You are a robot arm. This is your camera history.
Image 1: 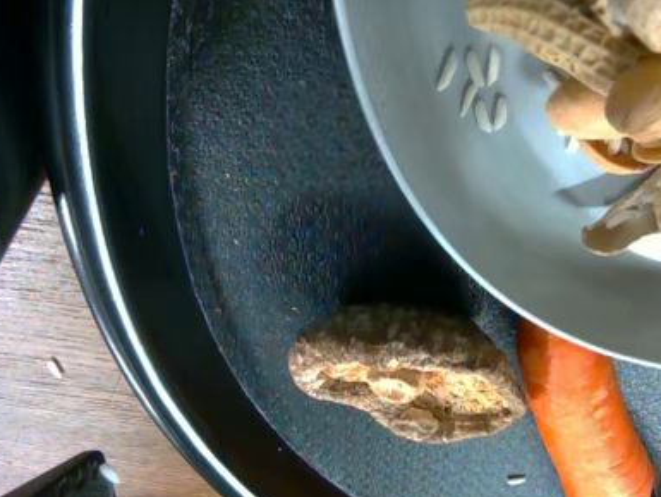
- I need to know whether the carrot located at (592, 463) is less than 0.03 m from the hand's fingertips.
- nope
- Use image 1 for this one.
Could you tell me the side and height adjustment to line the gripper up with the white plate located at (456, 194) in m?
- I'd say 0.014 m right and 0.039 m up.
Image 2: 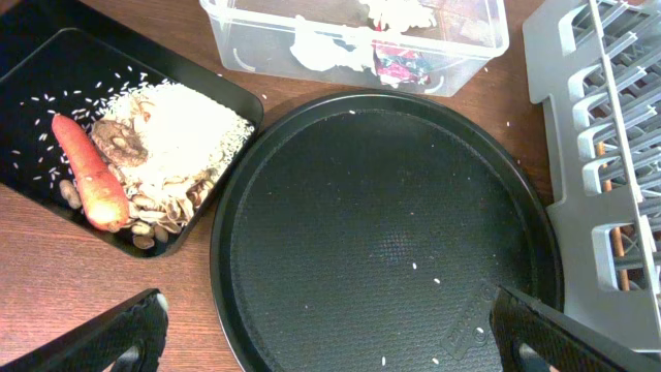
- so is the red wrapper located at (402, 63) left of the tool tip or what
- nope
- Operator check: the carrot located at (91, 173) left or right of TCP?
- I'd say left.
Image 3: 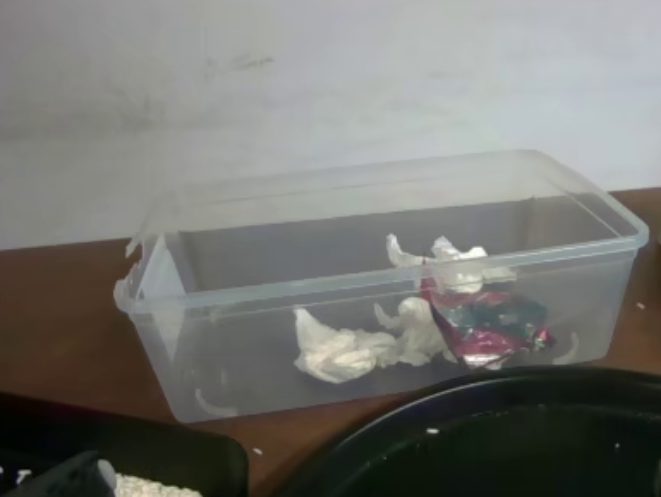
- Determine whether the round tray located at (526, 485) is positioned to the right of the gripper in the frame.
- yep
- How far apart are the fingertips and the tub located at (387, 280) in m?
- It measures 0.215 m.
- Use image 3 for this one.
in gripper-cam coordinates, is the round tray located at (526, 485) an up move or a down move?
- I'd say down.
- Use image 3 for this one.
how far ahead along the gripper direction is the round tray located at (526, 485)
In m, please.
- Approx. 0.146 m.
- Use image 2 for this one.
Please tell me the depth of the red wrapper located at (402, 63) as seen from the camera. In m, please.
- Roughly 0.365 m.
